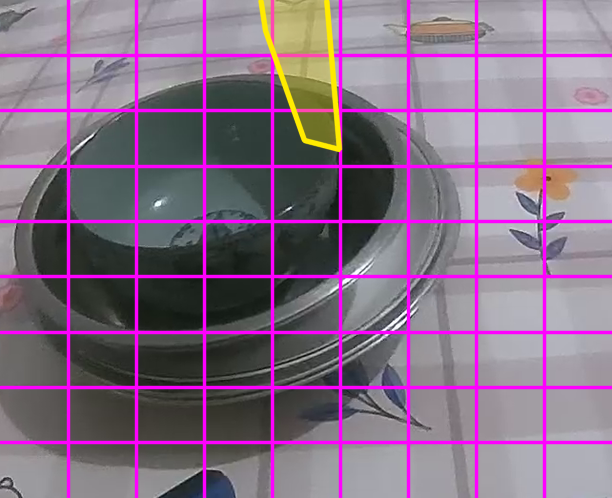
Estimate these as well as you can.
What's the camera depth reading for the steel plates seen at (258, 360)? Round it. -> ~24 cm
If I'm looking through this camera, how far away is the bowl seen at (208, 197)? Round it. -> ~35 cm
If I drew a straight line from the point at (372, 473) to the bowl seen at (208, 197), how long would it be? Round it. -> ~16 cm
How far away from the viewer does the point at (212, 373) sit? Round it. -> ~24 cm
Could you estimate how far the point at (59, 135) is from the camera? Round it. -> ~47 cm
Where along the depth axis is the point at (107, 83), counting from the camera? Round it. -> ~51 cm
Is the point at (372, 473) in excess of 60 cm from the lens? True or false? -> False
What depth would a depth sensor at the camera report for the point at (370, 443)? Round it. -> ~26 cm
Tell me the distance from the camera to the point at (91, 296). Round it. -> ~28 cm
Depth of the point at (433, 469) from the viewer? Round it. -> ~25 cm
